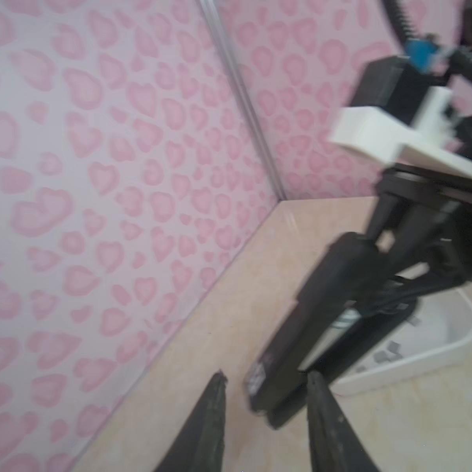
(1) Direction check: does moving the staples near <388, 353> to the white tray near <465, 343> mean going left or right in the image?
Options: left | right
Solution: right
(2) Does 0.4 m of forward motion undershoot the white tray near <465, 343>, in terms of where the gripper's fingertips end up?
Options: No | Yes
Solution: No
